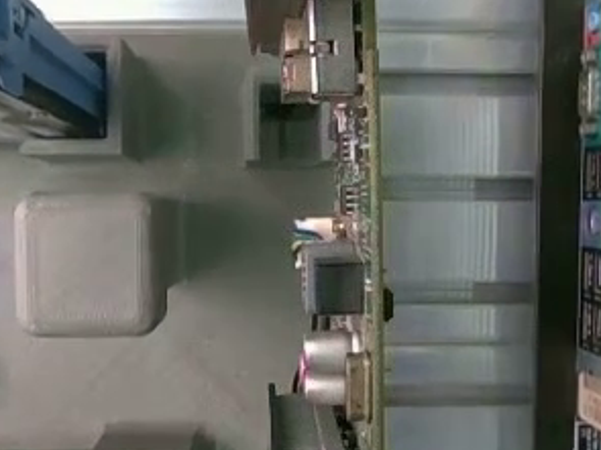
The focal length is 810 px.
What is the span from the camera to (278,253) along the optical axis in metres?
0.30

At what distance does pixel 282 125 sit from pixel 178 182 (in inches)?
1.99

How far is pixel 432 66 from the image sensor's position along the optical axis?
12.00 inches

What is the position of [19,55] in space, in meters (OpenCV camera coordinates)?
(-0.061, -0.036, 0.173)

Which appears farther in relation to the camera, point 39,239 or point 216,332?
point 216,332

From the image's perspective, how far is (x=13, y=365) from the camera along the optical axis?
29.5 centimetres

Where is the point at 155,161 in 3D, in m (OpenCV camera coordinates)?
(-0.053, -0.023, 0.295)

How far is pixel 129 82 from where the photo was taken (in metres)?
0.27

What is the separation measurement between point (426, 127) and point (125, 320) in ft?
0.58

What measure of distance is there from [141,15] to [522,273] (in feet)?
0.57

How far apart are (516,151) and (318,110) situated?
8.4 cm

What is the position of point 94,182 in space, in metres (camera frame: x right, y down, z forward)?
(-0.075, -0.015, 0.293)

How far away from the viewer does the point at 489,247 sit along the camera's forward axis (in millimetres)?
307

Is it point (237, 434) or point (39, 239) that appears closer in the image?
point (39, 239)

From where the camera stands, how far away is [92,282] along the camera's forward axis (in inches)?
6.20

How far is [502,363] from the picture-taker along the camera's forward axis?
30.8 centimetres

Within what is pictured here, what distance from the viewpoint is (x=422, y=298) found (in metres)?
0.31

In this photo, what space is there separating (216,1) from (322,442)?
214 mm

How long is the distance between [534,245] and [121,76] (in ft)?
0.52

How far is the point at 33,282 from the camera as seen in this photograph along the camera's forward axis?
0.516 feet

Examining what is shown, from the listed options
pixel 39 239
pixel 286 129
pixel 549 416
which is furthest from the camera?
pixel 549 416

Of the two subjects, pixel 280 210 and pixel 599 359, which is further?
pixel 280 210

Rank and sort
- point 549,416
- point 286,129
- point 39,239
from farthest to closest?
point 549,416
point 286,129
point 39,239
